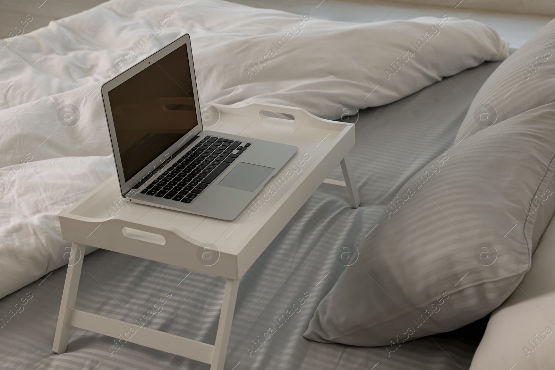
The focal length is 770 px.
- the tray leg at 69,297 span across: 2 cm.
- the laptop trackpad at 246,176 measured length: 11 cm.
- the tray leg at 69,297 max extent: 20 cm.
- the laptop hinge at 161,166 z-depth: 148 cm.
